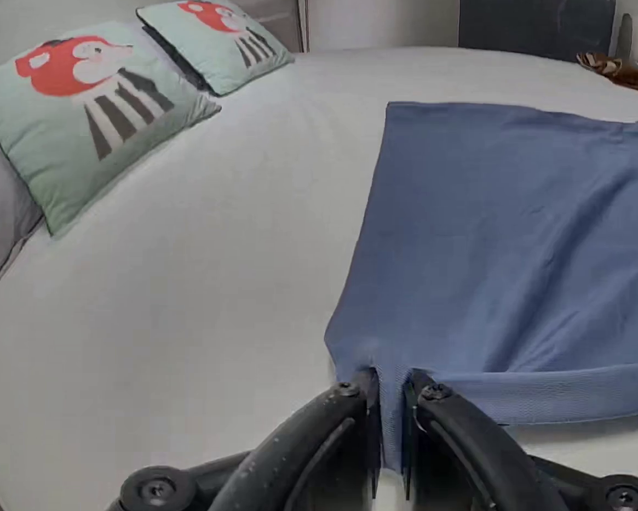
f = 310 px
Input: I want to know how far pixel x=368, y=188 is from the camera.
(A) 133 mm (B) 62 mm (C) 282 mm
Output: C
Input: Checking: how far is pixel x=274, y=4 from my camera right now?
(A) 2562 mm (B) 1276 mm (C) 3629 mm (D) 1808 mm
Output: D
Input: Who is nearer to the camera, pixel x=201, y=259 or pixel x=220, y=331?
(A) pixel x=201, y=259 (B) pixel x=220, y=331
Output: B
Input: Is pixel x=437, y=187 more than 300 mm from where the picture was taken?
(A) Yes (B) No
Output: B
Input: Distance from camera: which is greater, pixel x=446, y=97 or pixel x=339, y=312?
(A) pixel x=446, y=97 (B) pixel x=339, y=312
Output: A
